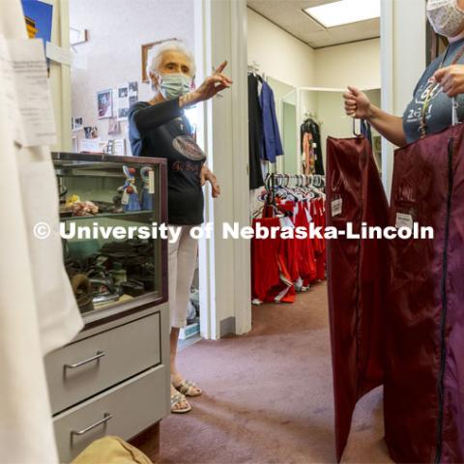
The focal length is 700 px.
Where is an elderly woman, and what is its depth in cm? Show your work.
Position in the image: (181, 175)
Endpoints: (172, 42), (184, 410)
Size in pixels = √((184 − 172)² + (410 − 42)²) = 368 px
True size ≈ 151.8 cm
Distance from the camera = focal length × true size / size in pixels = 700 × 151.8 / 368 = 288.8 cm
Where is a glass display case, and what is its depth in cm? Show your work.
Position in the image: (112, 232)
Endpoints: (104, 155), (122, 315)
Size in pixels = √((122 − 104)² + (315 − 155)²) = 161 px
True size ≈ 58.8 cm
Distance from the camera = focal length × true size / size in pixels = 700 × 58.8 / 161 = 255.7 cm
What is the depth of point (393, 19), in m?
3.016
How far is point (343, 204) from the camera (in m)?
2.558
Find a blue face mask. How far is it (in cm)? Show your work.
Position in the image: (175, 85)
Endpoints: (160, 89), (190, 81)
Size in pixels = √((190 − 160)² + (89 − 81)²) = 31 px
True size ≈ 12.7 cm
Distance from the camera = focal length × true size / size in pixels = 700 × 12.7 / 31 = 286.8 cm
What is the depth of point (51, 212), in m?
1.561
